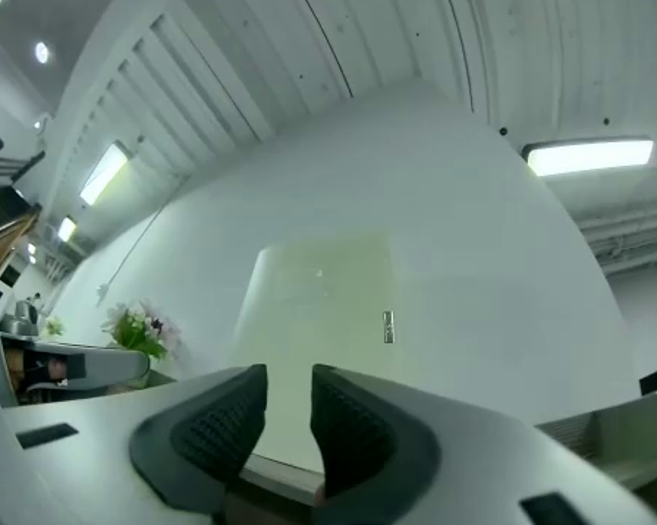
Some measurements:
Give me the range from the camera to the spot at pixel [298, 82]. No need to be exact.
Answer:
Around 48 in.
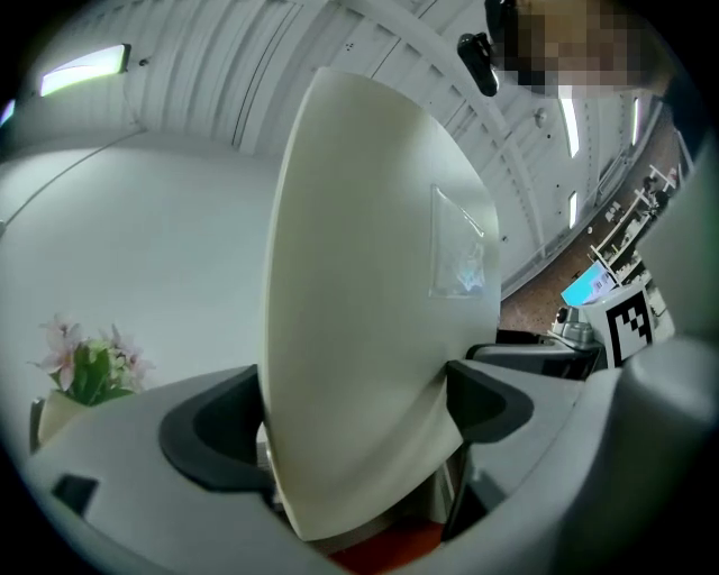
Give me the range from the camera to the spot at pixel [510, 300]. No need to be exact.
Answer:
Around 160 in.
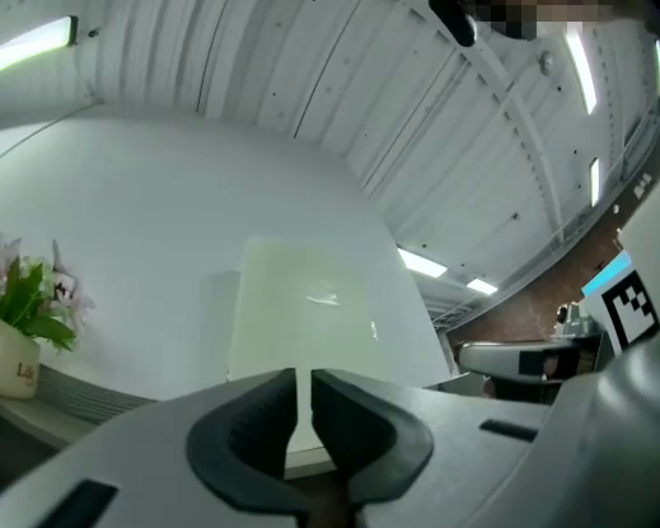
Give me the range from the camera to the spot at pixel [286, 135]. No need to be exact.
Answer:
Around 53 in.
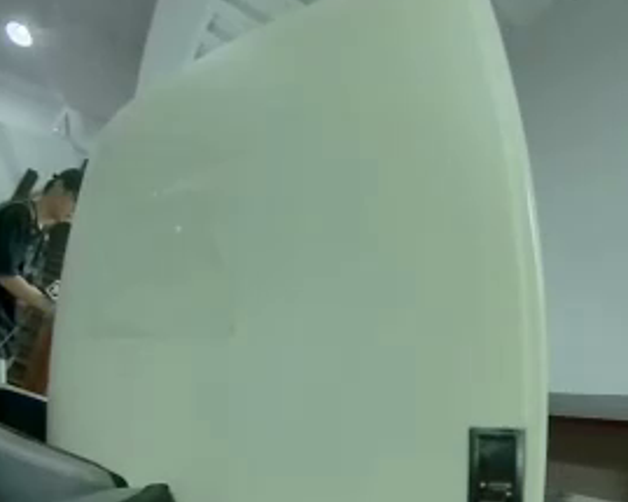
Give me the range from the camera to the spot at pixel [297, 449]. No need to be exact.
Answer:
Around 4 in.
